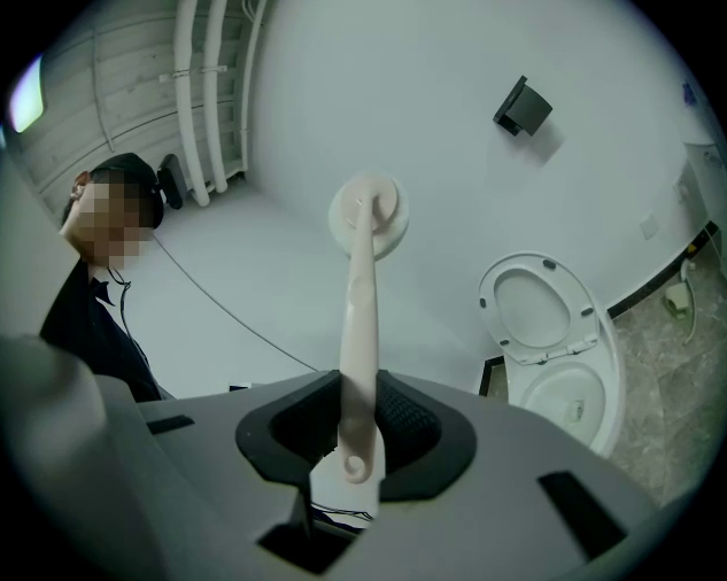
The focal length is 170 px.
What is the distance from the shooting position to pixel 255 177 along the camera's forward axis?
4.283 feet

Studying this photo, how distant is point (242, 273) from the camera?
92.5 cm

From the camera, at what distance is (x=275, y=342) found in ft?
2.658

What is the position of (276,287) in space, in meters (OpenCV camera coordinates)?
(-0.508, -0.016, 0.950)

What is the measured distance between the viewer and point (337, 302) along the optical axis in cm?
101.4

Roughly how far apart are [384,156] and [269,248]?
88.0 centimetres

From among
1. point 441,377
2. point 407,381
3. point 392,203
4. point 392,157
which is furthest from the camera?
point 441,377

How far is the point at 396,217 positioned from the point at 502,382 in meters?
1.348

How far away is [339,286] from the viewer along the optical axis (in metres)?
1.068

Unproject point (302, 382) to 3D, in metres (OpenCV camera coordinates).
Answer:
(-0.034, 0.051, 0.087)

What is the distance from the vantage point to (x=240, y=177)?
131.9 cm

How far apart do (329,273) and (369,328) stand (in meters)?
1.011

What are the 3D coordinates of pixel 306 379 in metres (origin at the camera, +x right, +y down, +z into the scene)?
(-0.033, 0.052, 0.093)

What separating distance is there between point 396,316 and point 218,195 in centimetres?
177.3

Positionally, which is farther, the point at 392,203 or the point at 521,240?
the point at 521,240

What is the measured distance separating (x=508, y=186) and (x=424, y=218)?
1.262 ft

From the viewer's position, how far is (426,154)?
1.870 ft

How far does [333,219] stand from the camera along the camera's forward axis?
0.186 metres

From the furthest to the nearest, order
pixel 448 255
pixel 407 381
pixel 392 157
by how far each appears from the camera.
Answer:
pixel 448 255 → pixel 392 157 → pixel 407 381

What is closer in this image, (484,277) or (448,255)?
(484,277)

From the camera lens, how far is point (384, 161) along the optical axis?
68.6 cm

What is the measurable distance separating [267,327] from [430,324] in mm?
997

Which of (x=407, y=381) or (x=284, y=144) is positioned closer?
(x=407, y=381)
